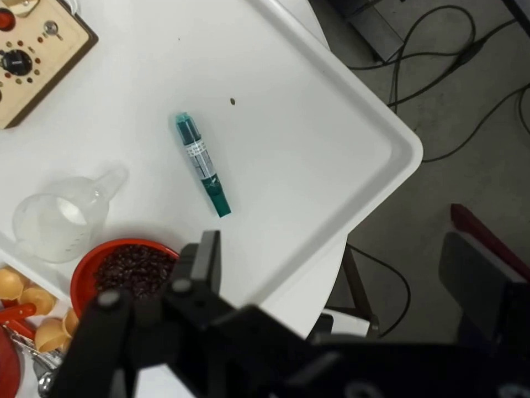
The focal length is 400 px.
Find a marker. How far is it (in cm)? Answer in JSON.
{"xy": [194, 145], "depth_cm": 46.1}
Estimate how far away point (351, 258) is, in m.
1.39
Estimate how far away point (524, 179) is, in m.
1.32
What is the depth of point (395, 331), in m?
1.50
